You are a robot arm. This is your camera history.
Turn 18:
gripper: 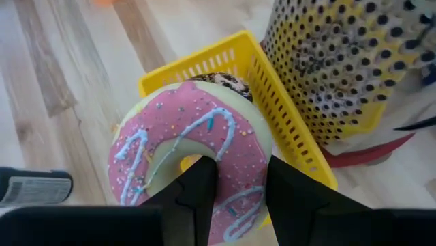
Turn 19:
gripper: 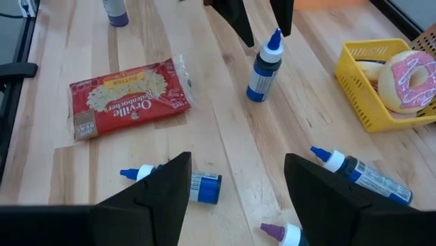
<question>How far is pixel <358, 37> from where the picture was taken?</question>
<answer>0.459 meters</answer>
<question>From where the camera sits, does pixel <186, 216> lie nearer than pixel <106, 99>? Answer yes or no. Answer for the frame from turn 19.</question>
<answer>Yes</answer>
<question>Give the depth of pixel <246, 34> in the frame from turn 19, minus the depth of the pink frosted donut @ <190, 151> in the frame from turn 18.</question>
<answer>0.166 meters</answer>
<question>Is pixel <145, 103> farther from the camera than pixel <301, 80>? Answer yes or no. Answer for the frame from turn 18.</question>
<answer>No</answer>
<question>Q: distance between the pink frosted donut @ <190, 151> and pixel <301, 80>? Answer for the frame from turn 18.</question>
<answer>0.120 meters</answer>
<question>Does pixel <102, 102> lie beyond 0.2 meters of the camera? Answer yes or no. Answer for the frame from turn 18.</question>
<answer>Yes</answer>
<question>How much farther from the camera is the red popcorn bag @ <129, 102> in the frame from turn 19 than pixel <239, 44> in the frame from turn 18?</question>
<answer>0.113 meters</answer>
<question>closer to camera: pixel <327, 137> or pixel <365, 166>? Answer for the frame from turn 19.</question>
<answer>Pixel <365, 166></answer>
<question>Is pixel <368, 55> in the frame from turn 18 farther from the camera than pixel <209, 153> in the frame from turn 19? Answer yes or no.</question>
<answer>No</answer>
